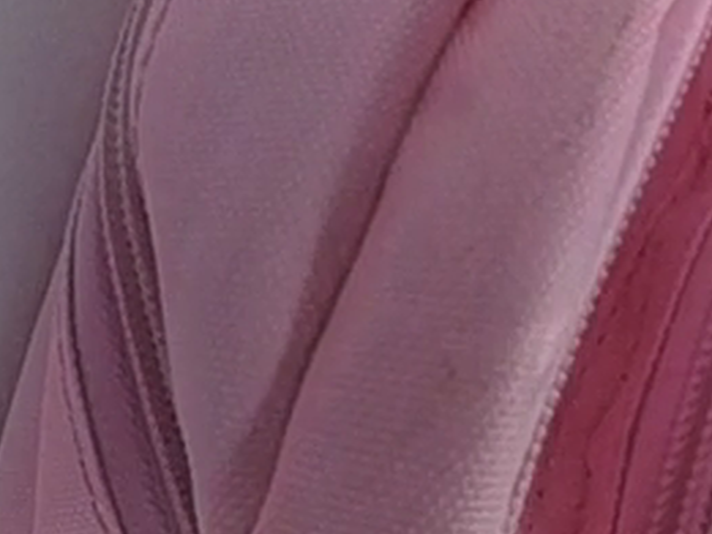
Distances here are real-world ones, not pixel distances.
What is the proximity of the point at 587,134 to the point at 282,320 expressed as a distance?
0.113ft

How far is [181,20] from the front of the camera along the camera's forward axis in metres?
0.12

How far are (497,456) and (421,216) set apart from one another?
23 mm

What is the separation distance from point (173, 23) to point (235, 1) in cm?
1.1

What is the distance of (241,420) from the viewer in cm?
8.9

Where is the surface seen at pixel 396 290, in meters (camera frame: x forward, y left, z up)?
(0.081, -0.004, -0.002)

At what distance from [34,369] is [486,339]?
78mm

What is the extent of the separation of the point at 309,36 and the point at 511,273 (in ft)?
0.13

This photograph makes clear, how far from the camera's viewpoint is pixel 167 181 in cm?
10.7

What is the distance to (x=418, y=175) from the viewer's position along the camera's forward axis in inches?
3.41

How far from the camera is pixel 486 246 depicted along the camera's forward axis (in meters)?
0.08

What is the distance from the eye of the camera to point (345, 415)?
0.08 meters

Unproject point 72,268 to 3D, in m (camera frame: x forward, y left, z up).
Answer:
(0.124, 0.039, 0.000)

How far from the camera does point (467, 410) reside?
0.07m

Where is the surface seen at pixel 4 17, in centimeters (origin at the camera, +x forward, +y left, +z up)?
(12.3, 5.1, 3.5)

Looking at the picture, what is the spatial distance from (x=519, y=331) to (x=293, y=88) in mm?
41

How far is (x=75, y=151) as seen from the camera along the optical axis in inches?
5.29

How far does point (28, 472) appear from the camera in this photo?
0.411ft
